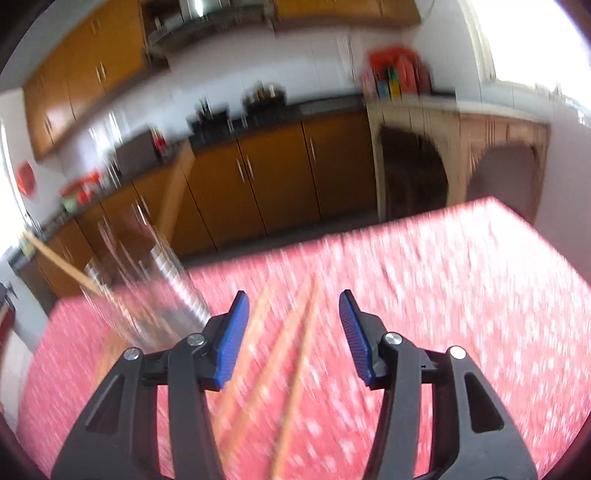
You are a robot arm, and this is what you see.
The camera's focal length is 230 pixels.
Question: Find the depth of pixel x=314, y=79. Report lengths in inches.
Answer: 57.0

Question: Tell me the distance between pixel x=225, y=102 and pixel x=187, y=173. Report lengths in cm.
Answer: 72.9

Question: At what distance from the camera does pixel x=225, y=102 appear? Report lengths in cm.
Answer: 146.6

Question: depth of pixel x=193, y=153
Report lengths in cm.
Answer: 114.8

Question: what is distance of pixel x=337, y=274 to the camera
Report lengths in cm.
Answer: 31.3

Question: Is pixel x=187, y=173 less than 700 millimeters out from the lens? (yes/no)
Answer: no

